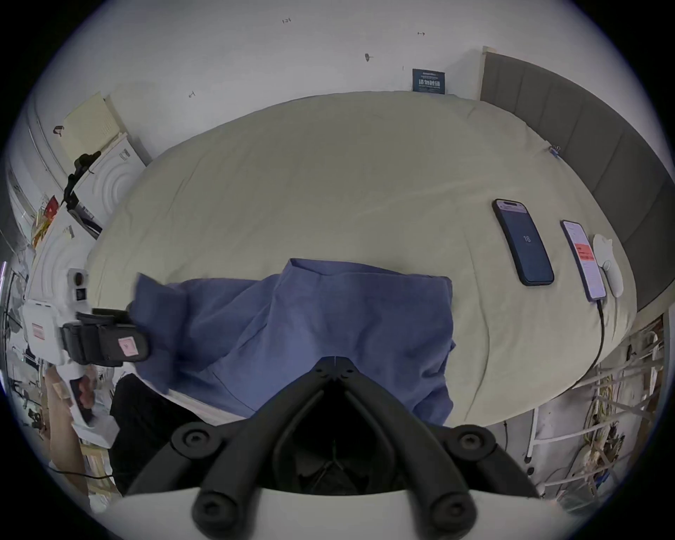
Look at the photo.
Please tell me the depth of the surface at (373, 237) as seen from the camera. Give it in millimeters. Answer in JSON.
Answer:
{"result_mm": 246}
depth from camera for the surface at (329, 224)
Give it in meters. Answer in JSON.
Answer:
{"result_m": 0.266}
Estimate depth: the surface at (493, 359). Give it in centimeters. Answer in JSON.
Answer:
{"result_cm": 15.7}
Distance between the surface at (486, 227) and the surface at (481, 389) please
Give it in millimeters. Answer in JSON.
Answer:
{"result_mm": 213}
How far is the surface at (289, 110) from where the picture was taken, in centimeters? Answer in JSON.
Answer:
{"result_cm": 61.6}
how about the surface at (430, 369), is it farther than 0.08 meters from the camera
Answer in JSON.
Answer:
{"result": true}
